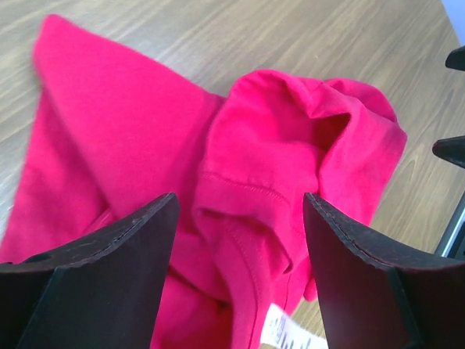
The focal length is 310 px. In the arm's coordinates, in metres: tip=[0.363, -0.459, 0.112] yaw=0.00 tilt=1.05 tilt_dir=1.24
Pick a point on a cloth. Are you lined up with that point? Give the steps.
Cloth: pixel (127, 133)
Spot straight below the gripper: (223, 198)
Error right in the image ≈ -0.046 m
Error up in the image ≈ 0.035 m
Image right, in the arm's axes = (cos(yaw), sin(yaw)) = (cos(0.00), sin(0.00)) = (1.000, 0.000)
Image up, in the arm's axes = (-sin(yaw), cos(yaw)) = (0.000, 1.000)
Move = error right × image right + error up × image up = -0.046 × (1.000, 0.000) + 0.035 × (0.000, 1.000) = (-0.046, 0.035) m
New position = tip + move = (0.363, -0.459) + (-0.046, 0.035) = (0.317, -0.424) m
Length of the move = √((-0.046)² + 0.035²) = 0.058 m
Lined up (within 0.02 m)? 0.058 ≥ 0.02, so no
